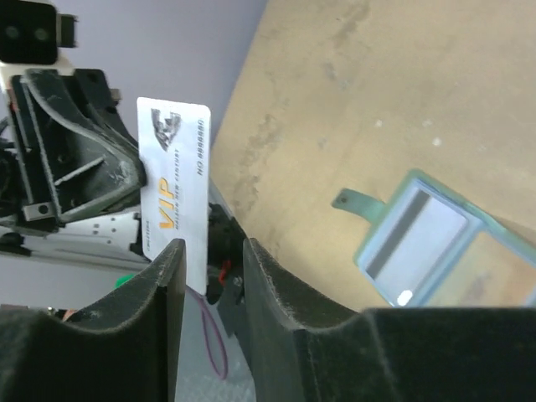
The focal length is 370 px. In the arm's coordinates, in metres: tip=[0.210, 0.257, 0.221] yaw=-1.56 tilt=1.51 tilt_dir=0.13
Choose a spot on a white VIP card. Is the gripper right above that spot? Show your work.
White VIP card: pixel (172, 121)
Spot straight below the gripper: (511, 304)
Offset right in the image ≈ 0.009 m (as if seen from straight overhead; perspective puts the point's pixel left of the landing spot)
Offset up in the image ≈ 0.051 m
Image right, in the arm's axes = (cos(yaw), sin(yaw)) = (cos(-1.56), sin(-1.56)) = (0.011, -1.000)
Image up, in the arm's axes = (-sin(yaw), cos(yaw)) = (1.000, 0.011)
Move = offset right × image right + offset up × image up = 0.009 × (0.011, -1.000) + 0.051 × (1.000, 0.011) = (0.051, -0.008) m
Target = tip + move = (0.210, 0.257) + (0.051, -0.008) = (0.261, 0.249) m
Distance to move = √(0.051² + (-0.008)²) = 0.052 m
Lined up (within 0.02 m)? 0.052 ≥ 0.02, so no
